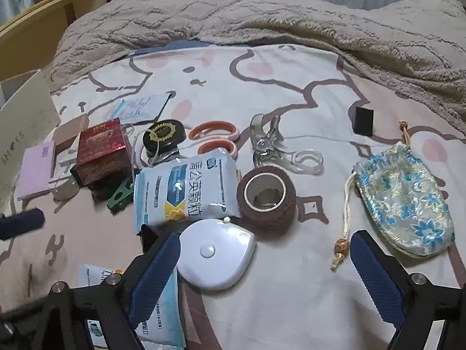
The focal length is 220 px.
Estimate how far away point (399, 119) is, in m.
0.26
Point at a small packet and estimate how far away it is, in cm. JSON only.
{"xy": [192, 189], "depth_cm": 17.3}
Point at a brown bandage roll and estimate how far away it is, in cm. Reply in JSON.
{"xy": [264, 193], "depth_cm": 15.7}
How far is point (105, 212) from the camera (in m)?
0.17
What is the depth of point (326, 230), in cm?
16.0
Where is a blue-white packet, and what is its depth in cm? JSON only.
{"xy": [160, 335], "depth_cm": 10.1}
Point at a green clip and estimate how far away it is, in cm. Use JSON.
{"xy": [122, 196], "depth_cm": 17.4}
